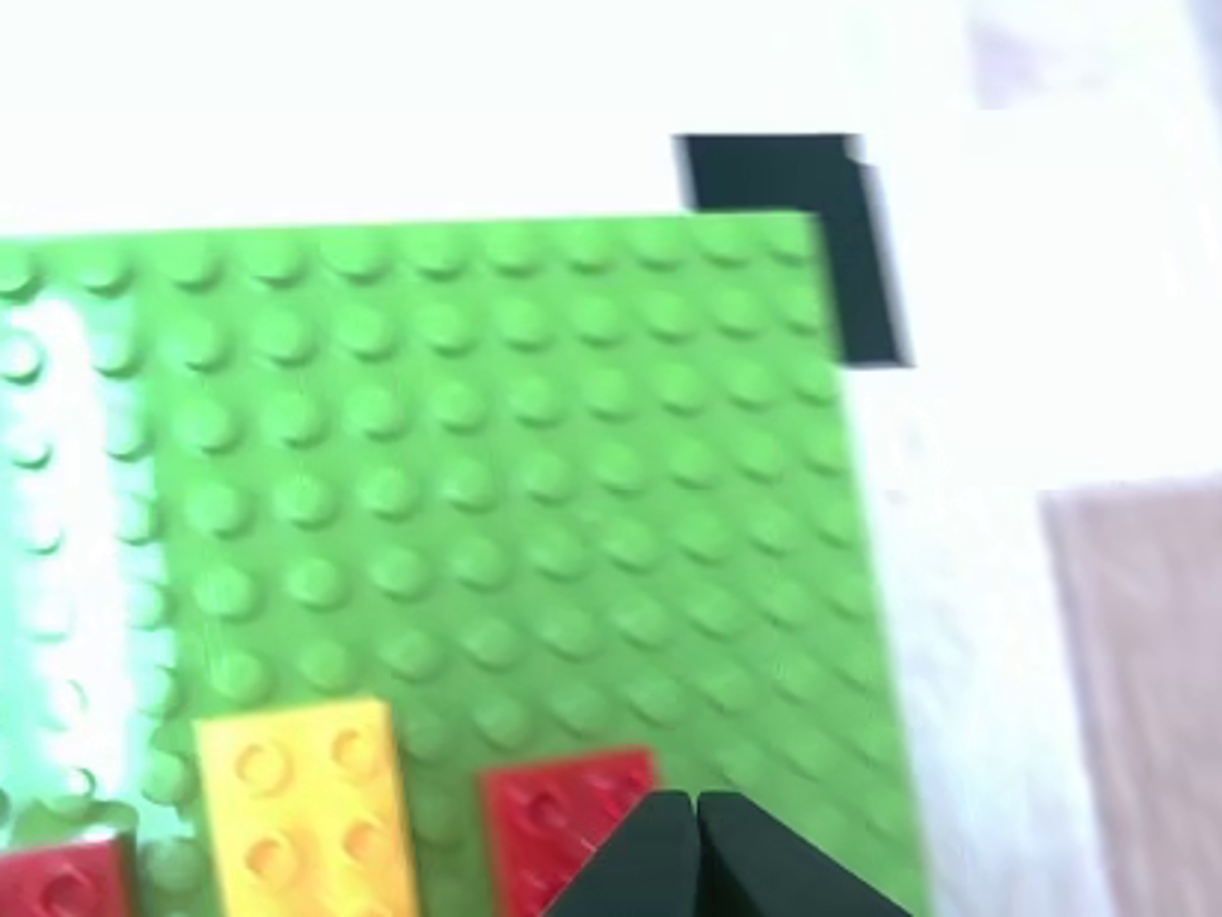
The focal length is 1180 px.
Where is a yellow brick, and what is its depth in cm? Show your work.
Pixel: (301, 781)
Opposite edges: (222, 907), (413, 878)
Span in pixels = sqrt((413 - 222)**2 + (907 - 878)**2) = 193 px
Real span ~ 3.2 cm
Depth = focal length * real span / span in pixels = 1180 * 3.2 / 193 = 19.6 cm
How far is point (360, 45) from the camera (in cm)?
24.1
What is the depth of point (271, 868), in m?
0.201
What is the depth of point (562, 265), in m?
0.247
